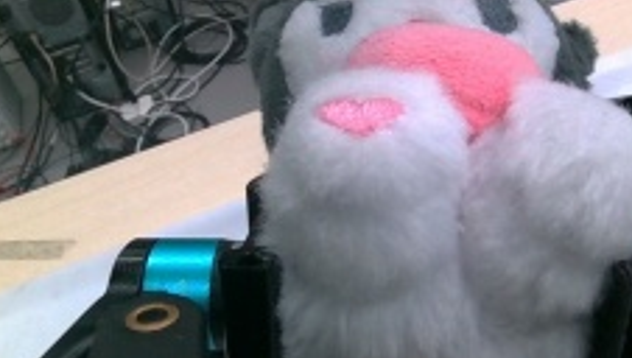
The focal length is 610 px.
> please estimate depth for the grey plush toy seen at (x=454, y=230)
Tell me briefly.
Roughly 7.3 centimeters.
> please estimate depth for point (x=20, y=177)
Tell me briefly.
Roughly 133.3 centimeters.
> please estimate depth for point (x=482, y=222)
Tell me briefly.
Roughly 7.3 centimeters.
> please estimate depth for point (x=468, y=230)
Tell me briefly.
Roughly 7.3 centimeters.
> please estimate depth for point (x=183, y=74)
Tell me briefly.
Roughly 150.1 centimeters.
